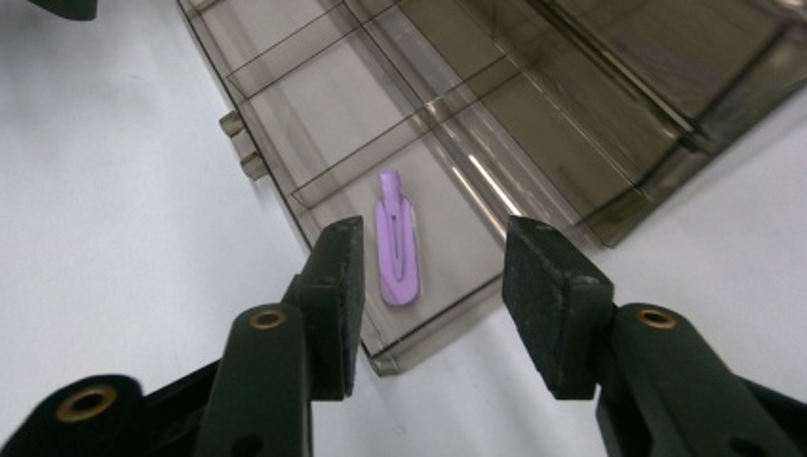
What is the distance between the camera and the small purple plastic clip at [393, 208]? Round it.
About 17 cm.

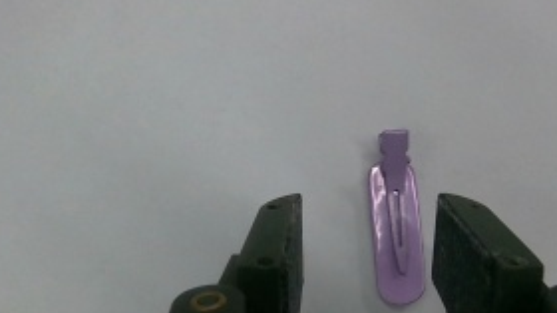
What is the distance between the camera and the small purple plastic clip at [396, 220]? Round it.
About 14 cm.

